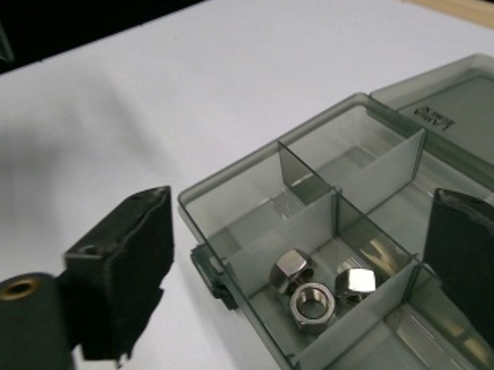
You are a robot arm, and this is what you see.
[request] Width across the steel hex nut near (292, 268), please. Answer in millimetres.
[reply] 22 millimetres
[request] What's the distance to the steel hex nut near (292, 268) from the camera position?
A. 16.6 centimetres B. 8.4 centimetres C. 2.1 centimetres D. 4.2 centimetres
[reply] A
